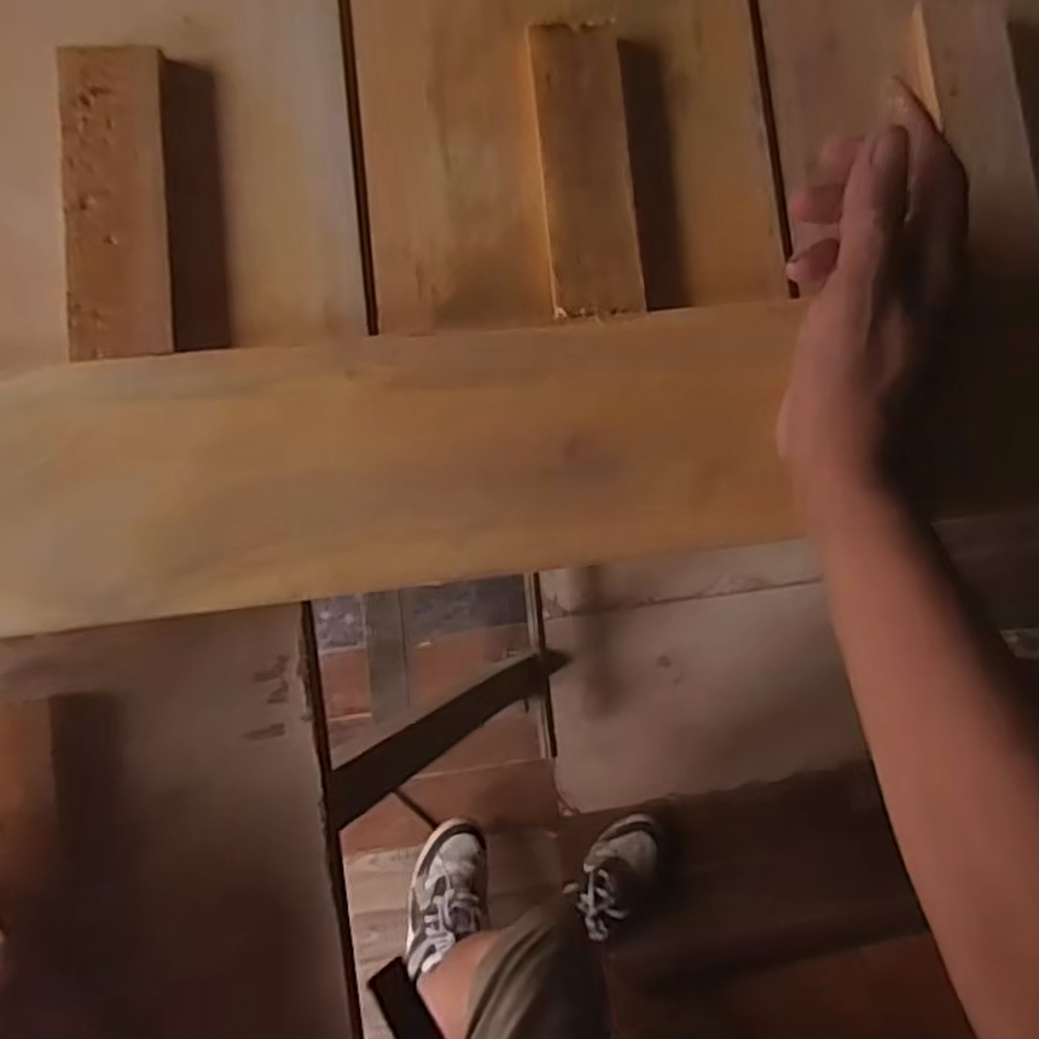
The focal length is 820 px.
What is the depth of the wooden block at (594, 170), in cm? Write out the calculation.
Opposite edges: (574, 23), (600, 316)
Real size ≈ 14.6 cm
Size in the image = √((600 − 574)² + (316 − 23)²) = 294 px
Depth = focal length × real size ÷ size in the image = 820 × 14.6 ÷ 294 = 40.7 cm
